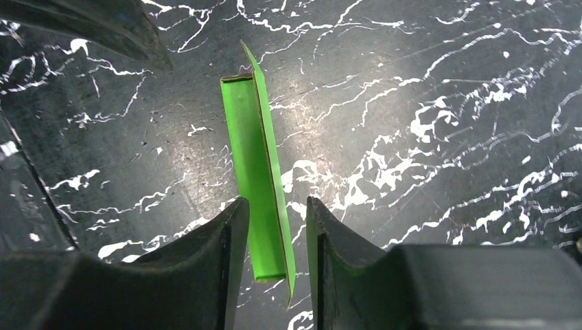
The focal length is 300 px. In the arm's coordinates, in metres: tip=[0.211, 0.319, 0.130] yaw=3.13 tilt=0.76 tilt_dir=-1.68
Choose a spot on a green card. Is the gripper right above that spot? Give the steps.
Green card: pixel (245, 96)
Spot straight below the gripper: (273, 193)
Gap right in the picture ≈ -0.016 m
Gap up in the picture ≈ 0.056 m
Picture right, in the arm's axes = (cos(yaw), sin(yaw)) = (cos(3.13), sin(3.13)) = (-1.000, 0.012)
Picture up, in the arm's axes = (-sin(yaw), cos(yaw)) = (-0.012, -1.000)
Move = gap right * picture right + gap up * picture up = -0.016 * (-1.000, 0.012) + 0.056 * (-0.012, -1.000) = (0.015, -0.056) m
New position = tip + move = (0.211, 0.319) + (0.015, -0.056) = (0.226, 0.263) m
Length of the move = sqrt(0.015^2 + (-0.056)^2) = 0.058 m
Lined up (within 0.02 m)? 0.058 >= 0.02, so no
